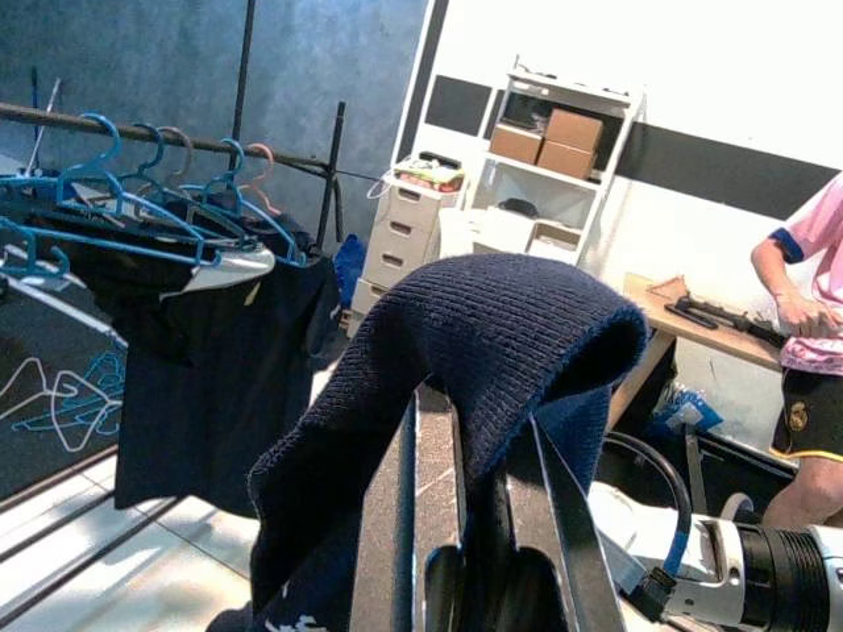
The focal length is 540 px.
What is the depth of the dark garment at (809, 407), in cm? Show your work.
Real size: about 15.6 cm
Opposite edges: (807, 455), (811, 373)
Apparent size = sqrt((811 - 807)^2 + (455 - 373)^2) = 82 px
Distance = focal length * real size / apparent size = 540 * 15.6 / 82 = 102.7 cm
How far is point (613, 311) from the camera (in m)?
0.082
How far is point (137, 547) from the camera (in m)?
1.065
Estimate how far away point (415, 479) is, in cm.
7.0
